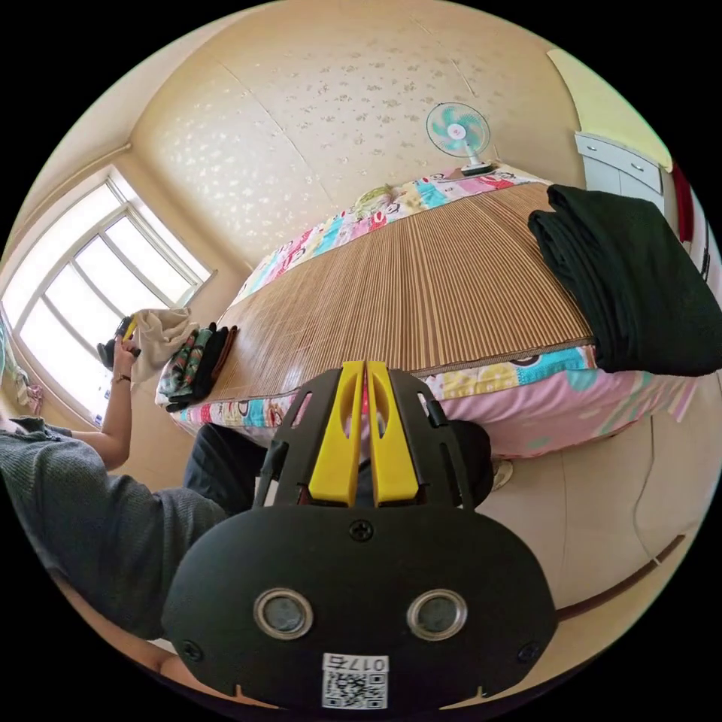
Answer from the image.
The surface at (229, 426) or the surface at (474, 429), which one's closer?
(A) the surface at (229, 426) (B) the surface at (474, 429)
B

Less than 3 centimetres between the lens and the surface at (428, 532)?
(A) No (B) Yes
A

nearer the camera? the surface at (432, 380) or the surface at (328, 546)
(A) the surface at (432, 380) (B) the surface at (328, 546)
B

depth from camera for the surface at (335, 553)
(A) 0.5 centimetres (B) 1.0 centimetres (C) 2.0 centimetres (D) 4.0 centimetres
D

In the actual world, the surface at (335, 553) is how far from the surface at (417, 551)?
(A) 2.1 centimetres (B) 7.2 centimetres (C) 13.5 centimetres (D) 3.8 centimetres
A

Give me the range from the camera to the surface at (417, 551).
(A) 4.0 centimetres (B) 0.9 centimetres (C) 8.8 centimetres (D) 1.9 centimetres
A

